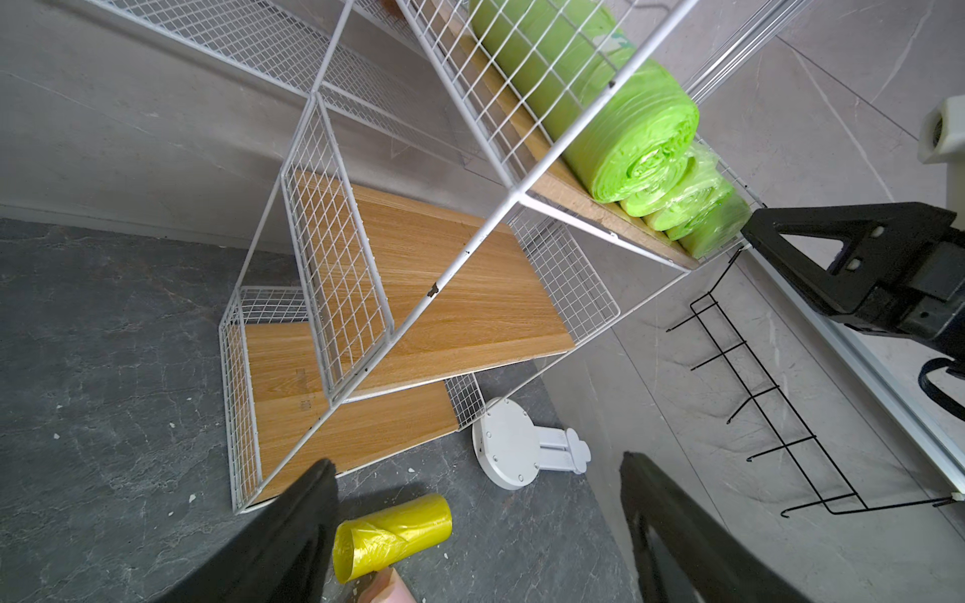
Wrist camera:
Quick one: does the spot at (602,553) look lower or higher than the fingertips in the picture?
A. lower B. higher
A

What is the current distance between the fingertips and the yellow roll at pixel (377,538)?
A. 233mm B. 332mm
B

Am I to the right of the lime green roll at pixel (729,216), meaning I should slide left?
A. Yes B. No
B

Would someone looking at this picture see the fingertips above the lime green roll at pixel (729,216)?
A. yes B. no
B

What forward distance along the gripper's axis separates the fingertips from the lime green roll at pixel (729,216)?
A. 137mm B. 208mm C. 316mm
B

